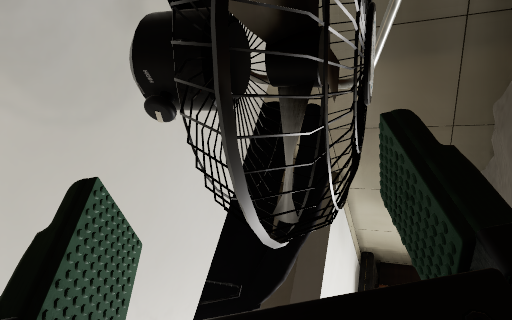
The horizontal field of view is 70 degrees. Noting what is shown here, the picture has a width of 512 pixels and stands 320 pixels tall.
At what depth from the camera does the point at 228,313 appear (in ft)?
2.800

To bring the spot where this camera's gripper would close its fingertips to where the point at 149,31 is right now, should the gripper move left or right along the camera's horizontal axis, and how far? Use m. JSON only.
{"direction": "left", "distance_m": 0.080}

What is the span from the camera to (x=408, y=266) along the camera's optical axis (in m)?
2.462

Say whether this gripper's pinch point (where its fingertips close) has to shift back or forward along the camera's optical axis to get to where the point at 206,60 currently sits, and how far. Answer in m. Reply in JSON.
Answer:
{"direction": "forward", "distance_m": 0.137}

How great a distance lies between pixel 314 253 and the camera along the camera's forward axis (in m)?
1.568

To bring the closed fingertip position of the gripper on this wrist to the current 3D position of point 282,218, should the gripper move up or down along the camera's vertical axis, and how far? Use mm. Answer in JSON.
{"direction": "down", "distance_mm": 35}

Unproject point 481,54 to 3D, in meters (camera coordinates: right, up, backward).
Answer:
(0.680, 0.318, -1.096)

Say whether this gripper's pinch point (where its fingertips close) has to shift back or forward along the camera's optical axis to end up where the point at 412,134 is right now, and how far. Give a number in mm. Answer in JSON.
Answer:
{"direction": "back", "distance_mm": 28}

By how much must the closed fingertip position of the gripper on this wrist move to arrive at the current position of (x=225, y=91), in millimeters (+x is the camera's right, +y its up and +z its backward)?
(-10, 39, -26)

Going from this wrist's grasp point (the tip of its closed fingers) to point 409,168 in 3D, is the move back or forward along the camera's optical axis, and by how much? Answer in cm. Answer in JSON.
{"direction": "back", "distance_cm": 3.3}

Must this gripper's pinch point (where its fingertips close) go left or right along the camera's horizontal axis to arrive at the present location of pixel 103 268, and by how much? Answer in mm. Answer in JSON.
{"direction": "left", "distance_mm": 45}

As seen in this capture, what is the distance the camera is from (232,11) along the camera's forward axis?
203mm

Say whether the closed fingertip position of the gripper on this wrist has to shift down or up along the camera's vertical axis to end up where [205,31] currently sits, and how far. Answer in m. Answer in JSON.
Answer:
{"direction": "up", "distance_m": 0.104}

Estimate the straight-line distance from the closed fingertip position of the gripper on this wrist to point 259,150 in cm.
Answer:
98.1

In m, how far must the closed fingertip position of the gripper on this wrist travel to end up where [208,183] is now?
0.606

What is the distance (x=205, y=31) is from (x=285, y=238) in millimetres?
165

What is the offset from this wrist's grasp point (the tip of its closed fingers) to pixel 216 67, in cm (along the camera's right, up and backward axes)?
(-1.4, 4.9, -2.3)

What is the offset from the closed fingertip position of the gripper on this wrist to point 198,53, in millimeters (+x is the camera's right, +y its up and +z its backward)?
(-39, 87, -135)

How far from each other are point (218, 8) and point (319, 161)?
0.872 ft

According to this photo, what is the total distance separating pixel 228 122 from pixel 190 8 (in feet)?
0.613
